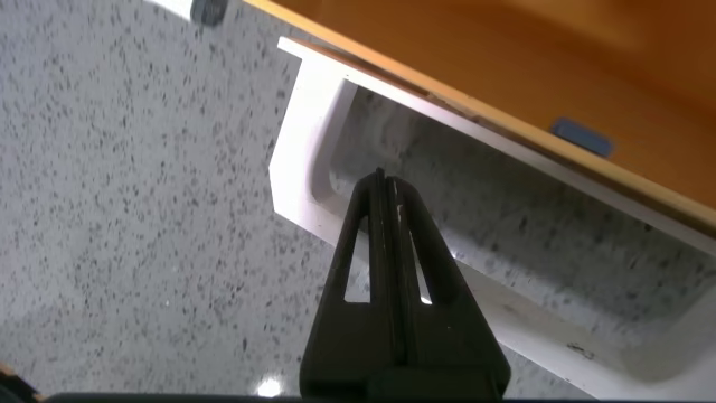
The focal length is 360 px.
Input: i need the depth for the spot at pixel [120, 110]
Output: 185 mm
Input: i need the depth for the white loop handle at [308, 196]
Output: 139 mm
Input: i need the depth for the spot at pixel [547, 244]
Output: 137 mm
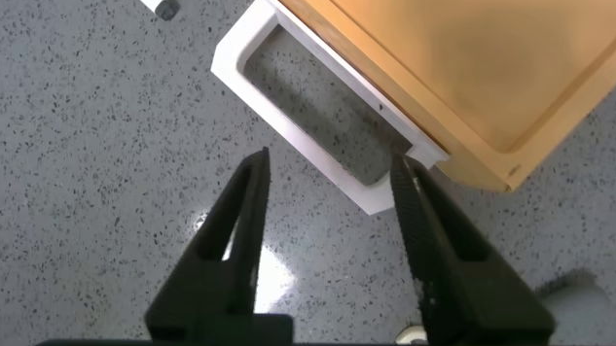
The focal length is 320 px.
Input: i need the depth for the drawer at [464, 65]
Output: 157 mm
Input: i need the depth for the spot at pixel [341, 308]
Output: 238 mm
Input: i need the depth for the spot at pixel [44, 12]
Output: 240 mm
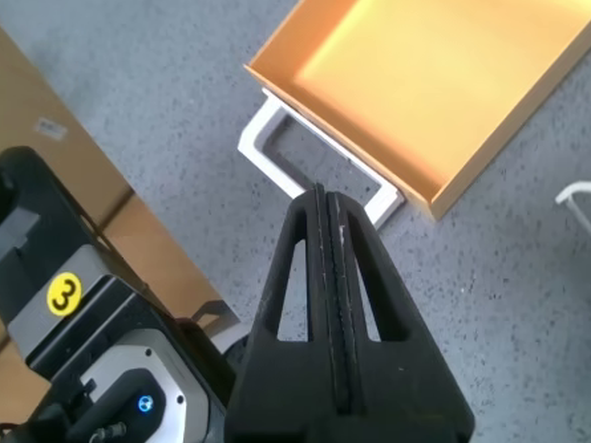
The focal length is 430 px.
Input: i need the depth for the handle at [314, 167]
Output: 385 mm
Input: i need the depth for the spot at pixel [86, 28]
Output: 554 mm
Input: i need the depth for the tray at [440, 73]
Output: 360 mm
